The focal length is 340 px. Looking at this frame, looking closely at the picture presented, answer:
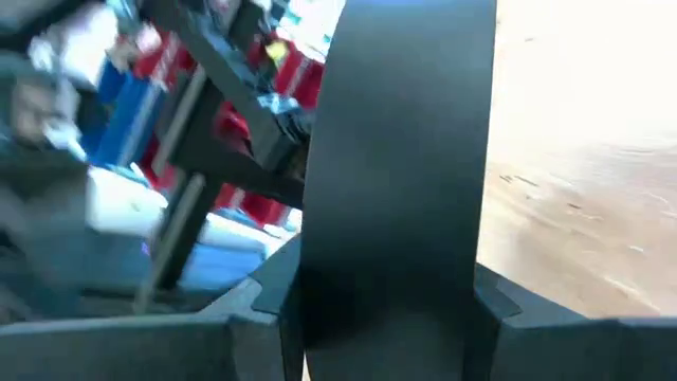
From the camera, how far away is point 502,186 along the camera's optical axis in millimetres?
283

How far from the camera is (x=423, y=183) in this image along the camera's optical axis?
74 millimetres

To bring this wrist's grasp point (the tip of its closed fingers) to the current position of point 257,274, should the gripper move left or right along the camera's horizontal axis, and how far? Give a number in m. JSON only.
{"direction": "left", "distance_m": 0.029}

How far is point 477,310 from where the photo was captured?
0.065 m

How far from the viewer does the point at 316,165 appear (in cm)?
7.9

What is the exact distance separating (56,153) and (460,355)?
239 mm

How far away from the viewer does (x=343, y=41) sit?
7.9 cm

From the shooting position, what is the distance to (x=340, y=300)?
0.257ft

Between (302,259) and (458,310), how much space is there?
0.035 m

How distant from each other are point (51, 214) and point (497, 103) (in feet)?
1.174

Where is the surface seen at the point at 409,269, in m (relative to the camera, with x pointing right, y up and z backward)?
(0.016, -0.017, -0.074)

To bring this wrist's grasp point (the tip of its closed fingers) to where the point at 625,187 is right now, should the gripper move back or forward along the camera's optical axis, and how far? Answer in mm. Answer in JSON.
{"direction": "forward", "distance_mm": 93}

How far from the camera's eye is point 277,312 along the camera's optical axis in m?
0.062

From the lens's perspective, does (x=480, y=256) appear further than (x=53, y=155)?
Yes

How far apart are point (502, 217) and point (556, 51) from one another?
149 mm

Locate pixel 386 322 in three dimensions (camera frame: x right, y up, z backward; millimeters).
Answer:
(11, -29, -77)

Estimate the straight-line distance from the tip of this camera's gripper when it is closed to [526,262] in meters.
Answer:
0.180

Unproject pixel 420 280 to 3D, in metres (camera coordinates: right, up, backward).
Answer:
(0.018, -0.019, -0.074)

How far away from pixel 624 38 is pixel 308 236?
0.946 ft

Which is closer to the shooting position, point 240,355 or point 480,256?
point 240,355

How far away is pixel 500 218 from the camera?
0.273 m

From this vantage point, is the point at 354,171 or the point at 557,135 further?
the point at 557,135

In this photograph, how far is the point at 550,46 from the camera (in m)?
0.296

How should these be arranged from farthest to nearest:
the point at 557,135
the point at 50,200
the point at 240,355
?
the point at 557,135
the point at 50,200
the point at 240,355

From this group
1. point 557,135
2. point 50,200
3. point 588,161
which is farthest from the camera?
point 557,135

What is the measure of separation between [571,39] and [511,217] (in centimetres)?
15.6

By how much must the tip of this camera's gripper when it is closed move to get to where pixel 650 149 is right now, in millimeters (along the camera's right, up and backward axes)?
(172, 43, -90)
